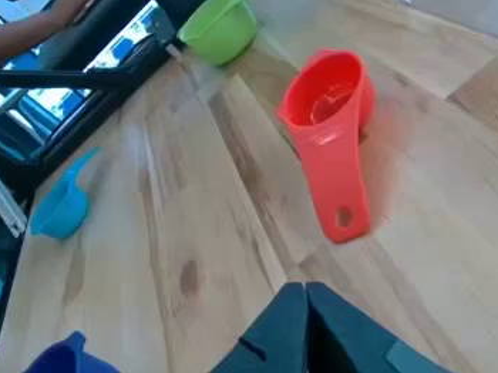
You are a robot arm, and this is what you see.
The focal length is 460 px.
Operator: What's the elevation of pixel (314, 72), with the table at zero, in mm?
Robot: 31 millimetres
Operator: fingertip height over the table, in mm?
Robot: 101 millimetres
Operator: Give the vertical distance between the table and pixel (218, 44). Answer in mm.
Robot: 26 millimetres
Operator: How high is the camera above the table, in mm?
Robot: 181 millimetres
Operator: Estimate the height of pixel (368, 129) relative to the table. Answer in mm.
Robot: 0 millimetres
